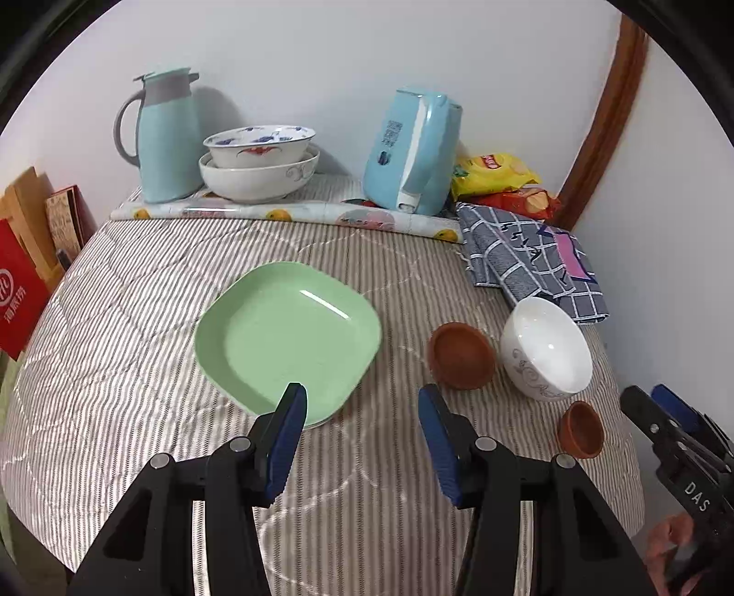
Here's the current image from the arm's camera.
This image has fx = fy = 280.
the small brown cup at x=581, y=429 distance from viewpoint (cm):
24
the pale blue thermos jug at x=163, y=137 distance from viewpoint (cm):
29
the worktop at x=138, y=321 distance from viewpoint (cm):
24
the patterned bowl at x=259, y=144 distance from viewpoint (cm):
30
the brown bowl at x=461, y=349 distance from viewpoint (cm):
28
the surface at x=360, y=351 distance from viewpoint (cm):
25
